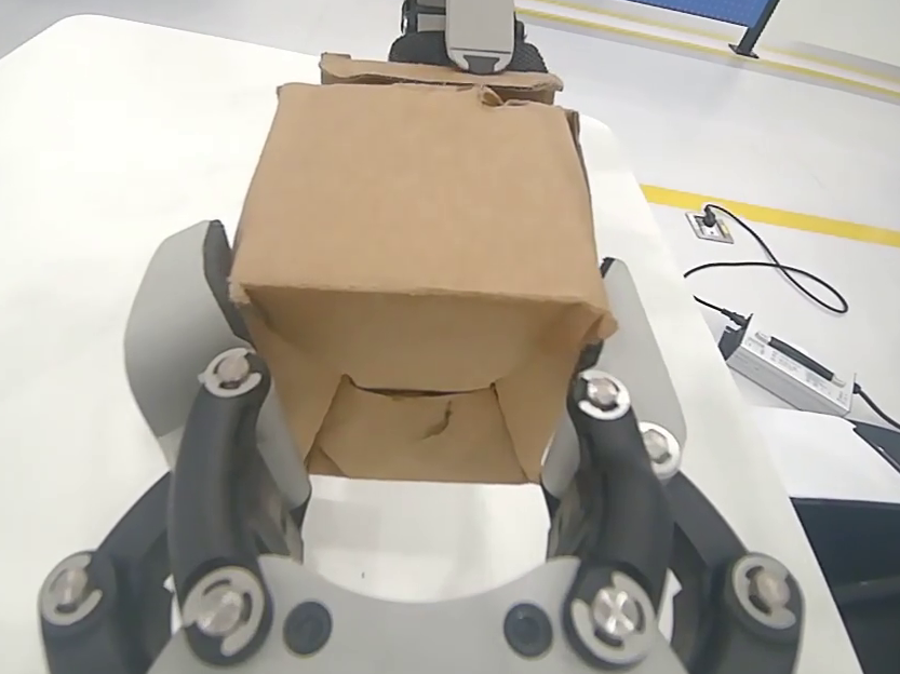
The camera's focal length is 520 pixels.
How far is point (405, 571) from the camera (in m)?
0.212
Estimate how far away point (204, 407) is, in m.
0.080
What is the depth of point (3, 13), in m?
1.841
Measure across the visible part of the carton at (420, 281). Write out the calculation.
Real size ~ 6.8 cm
Opposite edges: (229, 277), (604, 286)
Size in pixels = sqrt((604 - 229)**2 + (286 - 277)**2) = 375 px
